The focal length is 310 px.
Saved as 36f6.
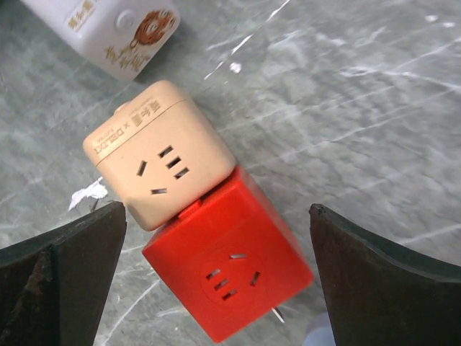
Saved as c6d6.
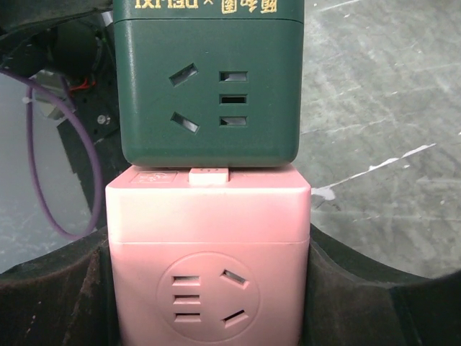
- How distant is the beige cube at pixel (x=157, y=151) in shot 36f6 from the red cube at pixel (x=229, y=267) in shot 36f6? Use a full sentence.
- A string stretched from the red cube at pixel (x=229, y=267) in shot 36f6 to the beige cube at pixel (x=157, y=151) in shot 36f6 would measure 6.3 centimetres.
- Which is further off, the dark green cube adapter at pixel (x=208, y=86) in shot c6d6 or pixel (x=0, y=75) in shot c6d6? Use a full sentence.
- In terms of distance to the camera, between the dark green cube adapter at pixel (x=208, y=86) in shot c6d6 and pixel (x=0, y=75) in shot c6d6 the larger belongs to pixel (x=0, y=75) in shot c6d6.
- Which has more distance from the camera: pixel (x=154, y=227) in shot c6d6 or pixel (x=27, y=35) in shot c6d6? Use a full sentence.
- Of pixel (x=27, y=35) in shot c6d6 and pixel (x=154, y=227) in shot c6d6, the one sitting further away is pixel (x=27, y=35) in shot c6d6.
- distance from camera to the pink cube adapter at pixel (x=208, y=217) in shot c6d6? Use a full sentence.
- As far as I can tell, the pink cube adapter at pixel (x=208, y=217) in shot c6d6 is 8.6 centimetres from the camera.
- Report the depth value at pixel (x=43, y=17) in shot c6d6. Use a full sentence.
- Pixel (x=43, y=17) in shot c6d6 appears at a camera distance of 16.1 centimetres.
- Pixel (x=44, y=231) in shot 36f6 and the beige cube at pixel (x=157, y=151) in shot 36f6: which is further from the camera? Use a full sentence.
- Between pixel (x=44, y=231) in shot 36f6 and the beige cube at pixel (x=157, y=151) in shot 36f6, the more distant from the lens is pixel (x=44, y=231) in shot 36f6.
